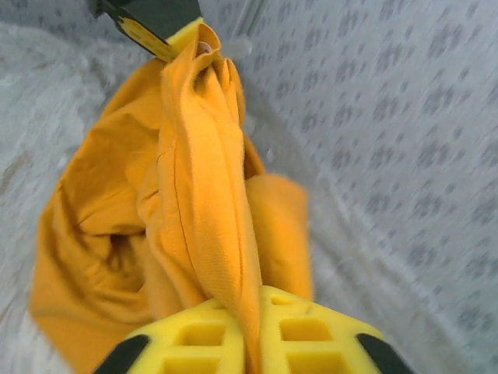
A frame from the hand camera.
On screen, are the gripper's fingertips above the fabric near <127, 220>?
no

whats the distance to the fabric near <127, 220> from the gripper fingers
22.1 centimetres

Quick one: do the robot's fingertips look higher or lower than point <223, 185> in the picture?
lower

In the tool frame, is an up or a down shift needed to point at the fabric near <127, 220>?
down

